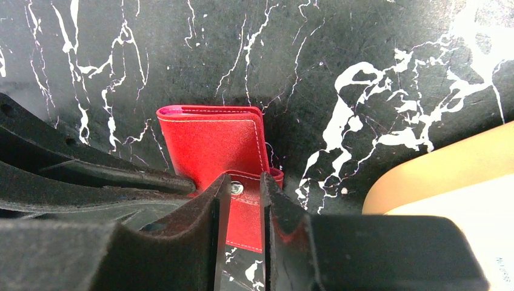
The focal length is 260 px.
- Find the depth of the red card holder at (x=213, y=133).
a: 272 millimeters
b: 154 millimeters
- b
- Sideways, where's the red card holder compared to the fingertips?
- 18 millimeters left
